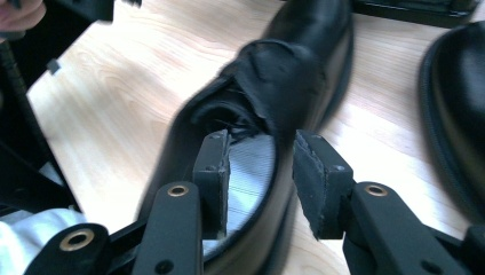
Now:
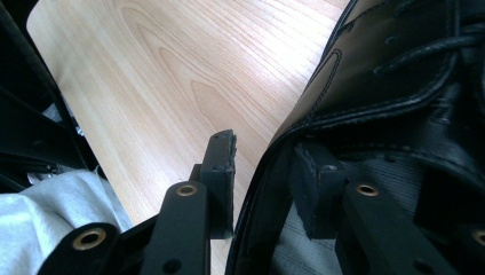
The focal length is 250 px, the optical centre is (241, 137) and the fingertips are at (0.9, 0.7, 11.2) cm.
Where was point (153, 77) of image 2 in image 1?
[123, 122]
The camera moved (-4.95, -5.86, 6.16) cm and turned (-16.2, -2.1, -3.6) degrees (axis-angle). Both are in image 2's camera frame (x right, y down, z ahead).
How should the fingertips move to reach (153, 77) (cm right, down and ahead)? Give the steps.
In image 1: (123, 122)
Lens distortion: small
Corrected for the turn = (123, 122) rotated by (16.2, 2.1, 3.6) degrees = (131, 41)
Shift in y = 41 − 77 = -36 px
Pixels from centre = 41 − 137 = -96 px
Depth = (focal length × move down − pixels from centre × move ahead) ÷ shift = (250 × (-5.86) − (-96) × 6.16) ÷ (-36) = (-1465 − (-591.36)) ÷ (-36) = -873.64 ÷ (-36) = 24.3 cm
Right of the camera = (x − centre x) × depth ÷ focal length = (153 − 241) × 24.3 ÷ 250 = -8.6 cm
Down from the camera = (y − centre y) × depth ÷ focal length = (77 − 137) × 24.3 ÷ 250 = -5.8 cm
From the fingertips = (right, down, depth) − fingertips = (-8.6, -5.8, 24.3) − (0.9, 0.7, 11.2) = (-9.5, -6.5, 13.1) cm
Between the fingers? no
